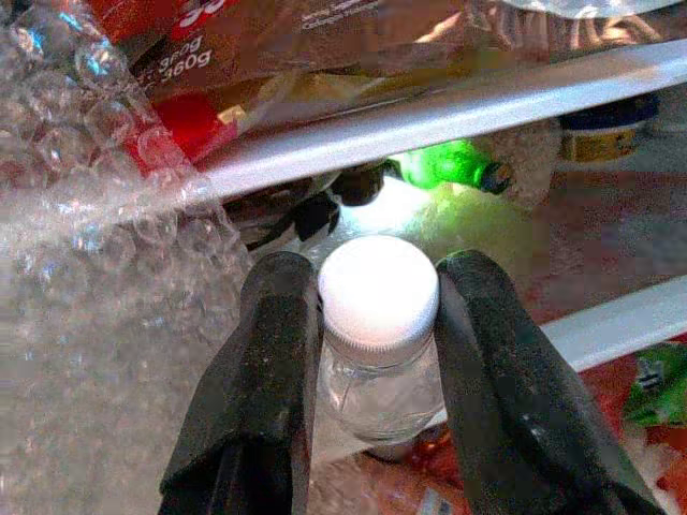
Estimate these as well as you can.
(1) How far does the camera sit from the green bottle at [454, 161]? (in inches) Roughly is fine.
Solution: about 18 inches
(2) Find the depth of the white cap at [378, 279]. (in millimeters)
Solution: about 94 millimeters
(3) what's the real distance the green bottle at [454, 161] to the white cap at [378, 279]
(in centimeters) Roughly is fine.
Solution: about 40 centimeters
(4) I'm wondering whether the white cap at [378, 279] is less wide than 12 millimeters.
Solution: no
